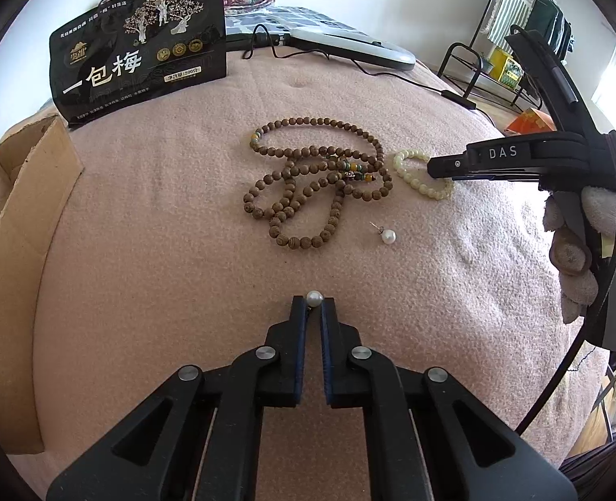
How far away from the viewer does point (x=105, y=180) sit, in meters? 0.15 meters
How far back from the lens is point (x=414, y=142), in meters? 0.21 meters
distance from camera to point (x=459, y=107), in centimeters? 31 centimeters
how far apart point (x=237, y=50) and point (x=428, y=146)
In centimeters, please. 34 centimeters
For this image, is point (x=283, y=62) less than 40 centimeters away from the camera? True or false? true
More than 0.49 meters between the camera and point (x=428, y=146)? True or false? false
